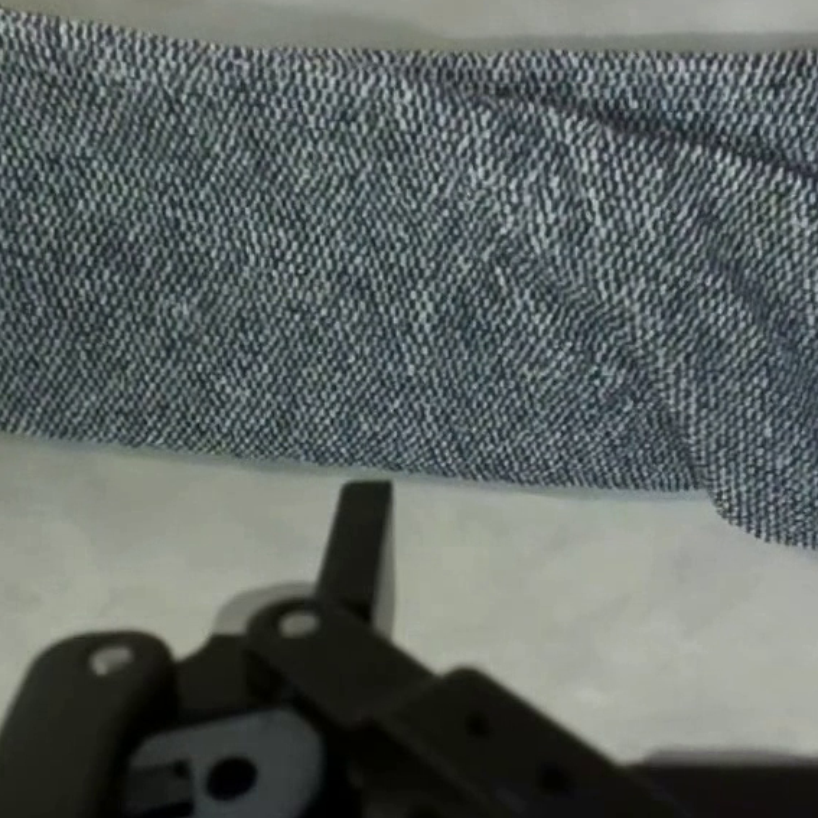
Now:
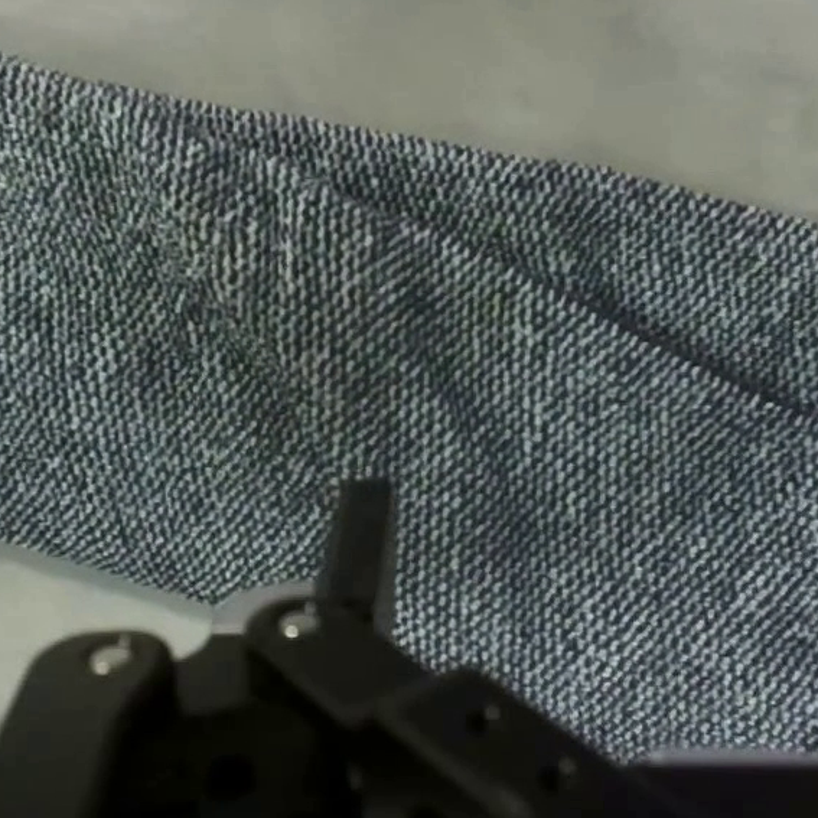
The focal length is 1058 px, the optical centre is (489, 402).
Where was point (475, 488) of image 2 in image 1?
[777, 367]
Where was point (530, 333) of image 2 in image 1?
[806, 225]
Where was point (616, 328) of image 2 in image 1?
out of view
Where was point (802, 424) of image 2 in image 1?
out of view
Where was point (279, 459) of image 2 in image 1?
[594, 368]
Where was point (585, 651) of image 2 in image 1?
out of view
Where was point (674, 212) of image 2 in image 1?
out of view
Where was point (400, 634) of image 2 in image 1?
[724, 492]
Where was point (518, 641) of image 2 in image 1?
out of view
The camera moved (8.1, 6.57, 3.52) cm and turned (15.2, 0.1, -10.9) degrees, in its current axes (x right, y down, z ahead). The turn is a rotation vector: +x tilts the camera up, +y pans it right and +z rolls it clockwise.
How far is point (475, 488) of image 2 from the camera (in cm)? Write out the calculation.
Same point in image 1: (777, 367)
Lens distortion: small
With the camera's turn undone = (777, 367) rotated by (-15.2, -0.1, 10.9) degrees = (759, 708)
Parallax in x = 759 − 475 = 284 px
Pixels from centre = 759 − 489 = 270 px
Depth = (focal length × move right − pixels from centre × move ahead) / parallax = (1058 × 8.1 − 270 × 3.52) / 284 = (8569.8 − 950.4) / 284 = 7619.4 / 284 = 26.8 cm
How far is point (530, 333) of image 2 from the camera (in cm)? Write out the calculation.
Same point in image 1: (806, 225)
Lens distortion: small
With the camera's turn undone = (806, 225) rotated by (-15.2, -0.1, 10.9) degrees = (805, 569)
Parallax in x = 805 − 530 = 275 px
Pixels from centre = 805 − 489 = 316 px
Depth = (focal length × move right − pixels from centre × move ahead) / parallax = (1058 × 8.1 − 316 × 3.52) / 275 = (8569.8 − 1112.32) / 275 = 7457.48 / 275 = 27.1 cm
